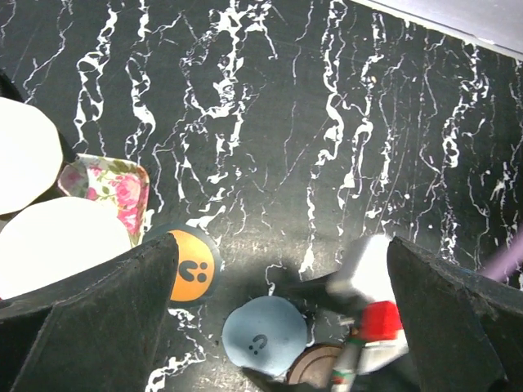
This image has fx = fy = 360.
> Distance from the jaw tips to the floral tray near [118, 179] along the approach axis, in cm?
16.4 centimeters
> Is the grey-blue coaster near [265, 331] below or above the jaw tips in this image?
below
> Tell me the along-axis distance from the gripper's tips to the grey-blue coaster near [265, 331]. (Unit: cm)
4.9 centimeters
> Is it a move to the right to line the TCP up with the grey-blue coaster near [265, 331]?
no
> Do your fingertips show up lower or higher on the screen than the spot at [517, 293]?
higher
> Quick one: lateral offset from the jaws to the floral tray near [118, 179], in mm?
left by 169 millimeters
